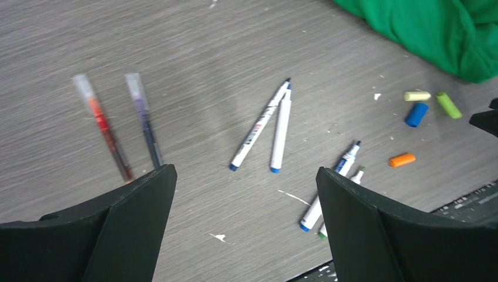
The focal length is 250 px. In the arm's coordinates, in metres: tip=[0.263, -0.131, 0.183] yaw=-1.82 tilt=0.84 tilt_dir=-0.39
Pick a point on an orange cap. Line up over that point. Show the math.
Orange cap: pixel (403, 158)
Going straight down, the gripper lands at: (225, 151)
Gap right in the picture: about 0.243 m
Gap up in the picture: about -0.014 m
Picture right, in the arm's axes = (cos(yaw), sin(yaw)) = (cos(-1.82), sin(-1.82)) = (-0.247, -0.969)
Picture up, in the arm's axes = (-sin(yaw), cos(yaw)) = (0.969, -0.247)
Move = gap right * picture right + gap up * picture up = 0.243 * (-0.247, -0.969) + (-0.014) * (0.969, -0.247) = (-0.074, -0.232) m
New position = tip + move = (0.263, -0.131) + (-0.074, -0.232) = (0.189, -0.363) m
Length of the move = sqrt((-0.074)^2 + (-0.232)^2) = 0.244 m
Lined up already (within 0.02 m)? 0.244 >= 0.02, so no
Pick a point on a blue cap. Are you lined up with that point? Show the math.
Blue cap: pixel (419, 110)
Going straight down, the gripper lands at: (225, 151)
Gap right in the picture: about 0.259 m
Gap up in the picture: about 0.053 m
Picture right, in the arm's axes = (cos(yaw), sin(yaw)) = (cos(-1.82), sin(-1.82)) = (-0.247, -0.969)
Picture up, in the arm's axes = (-sin(yaw), cos(yaw)) = (0.969, -0.247)
Move = gap right * picture right + gap up * picture up = 0.259 * (-0.247, -0.969) + 0.053 * (0.969, -0.247) = (-0.013, -0.264) m
New position = tip + move = (0.263, -0.131) + (-0.013, -0.264) = (0.250, -0.395) m
Length of the move = sqrt((-0.013)^2 + (-0.264)^2) = 0.264 m
Lined up (within 0.02 m)? 0.264 >= 0.02, so no
